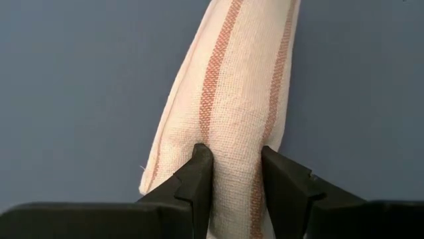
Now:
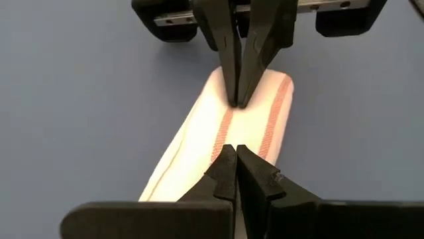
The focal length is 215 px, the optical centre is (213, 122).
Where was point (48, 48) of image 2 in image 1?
out of view
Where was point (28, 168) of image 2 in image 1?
[21, 101]
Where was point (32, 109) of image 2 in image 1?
[26, 42]
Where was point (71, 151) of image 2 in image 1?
[60, 86]
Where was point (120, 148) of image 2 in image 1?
[107, 83]
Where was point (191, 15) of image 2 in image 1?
out of view
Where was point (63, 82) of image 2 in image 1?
[56, 13]
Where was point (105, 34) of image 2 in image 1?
out of view
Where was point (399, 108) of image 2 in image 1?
out of view
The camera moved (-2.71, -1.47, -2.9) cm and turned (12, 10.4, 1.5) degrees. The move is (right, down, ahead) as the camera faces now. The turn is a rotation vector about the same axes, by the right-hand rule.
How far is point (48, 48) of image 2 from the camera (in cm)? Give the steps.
Match in image 1: out of view, so can't triangulate
Depth ≈ 21.6 cm
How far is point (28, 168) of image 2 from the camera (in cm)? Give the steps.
Match in image 1: (21, 101)
Lens distortion: small
With the camera's turn undone = (21, 101) rotated by (-12, -10.4, -1.5) degrees = (-65, 153)
Disparity in x = -65 - 28 = -93 px
Pixels from centre = -65 - 213 = -278 px
Depth = (focal length * move right - pixels from centre * move ahead) / disparity = (215 * (-2.71) - (-278) * (-2.9)) / (-93) = (-582.65 - 806.2) / (-93) = -1388.85 / (-93) = 14.9 cm
